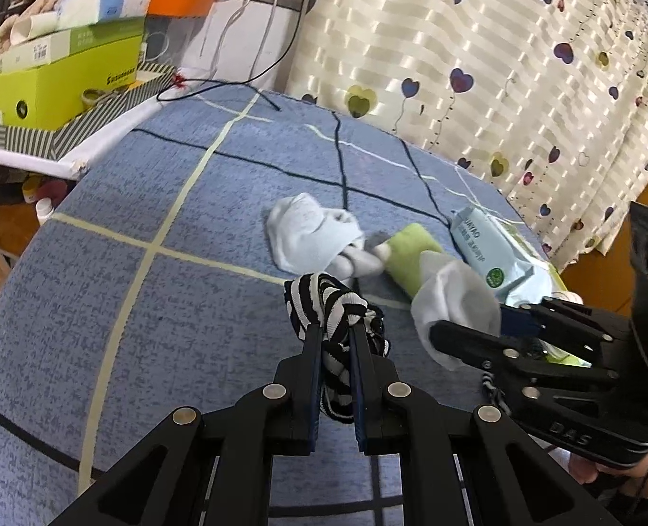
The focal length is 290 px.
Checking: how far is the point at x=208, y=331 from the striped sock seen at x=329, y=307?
3.6 inches
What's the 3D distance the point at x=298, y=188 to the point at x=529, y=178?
34.5 inches
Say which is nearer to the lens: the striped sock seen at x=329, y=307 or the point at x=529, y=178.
the striped sock seen at x=329, y=307
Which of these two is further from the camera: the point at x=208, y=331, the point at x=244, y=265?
the point at x=244, y=265
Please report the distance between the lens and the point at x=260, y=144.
13.6 inches
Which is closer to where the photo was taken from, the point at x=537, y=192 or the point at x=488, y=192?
the point at x=488, y=192
